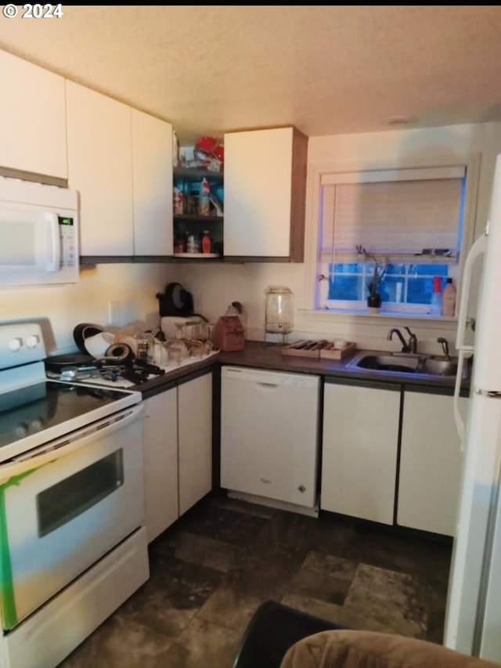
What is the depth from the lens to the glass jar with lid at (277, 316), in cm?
323.8
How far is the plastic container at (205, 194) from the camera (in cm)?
309.6
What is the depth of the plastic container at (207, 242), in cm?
310.7
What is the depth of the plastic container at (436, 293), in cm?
293.6
